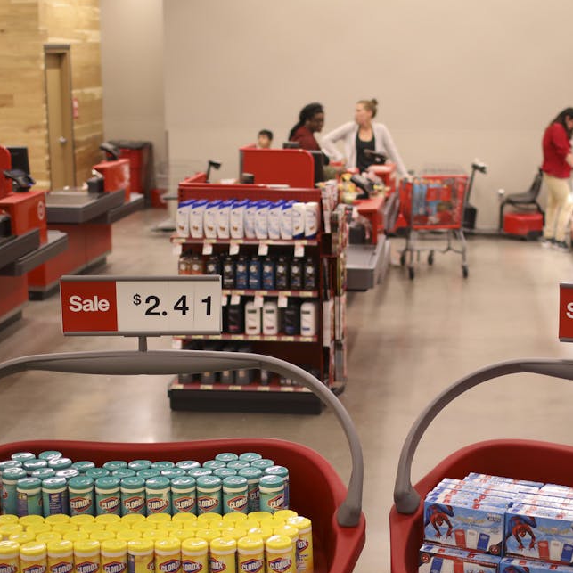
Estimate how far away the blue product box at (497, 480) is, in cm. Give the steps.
Edge pixels: (464, 477), (540, 488)
True size ≈ 28.2 cm
Size in the image = √((540 − 464)² + (488 − 477)²) = 77 px
Focal length ≈ 1240 px
Distance = focal length × true size ÷ size in the image = 1240 × 28.2 ÷ 77 = 454.1 cm
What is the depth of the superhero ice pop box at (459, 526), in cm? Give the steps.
Edge pixels: (423, 521), (505, 521)
True size ≈ 27.6 cm
Size in the image = 505 − 423 = 82 px
Distance = focal length × true size ÷ size in the image = 1240 × 27.6 ÷ 82 = 417.4 cm
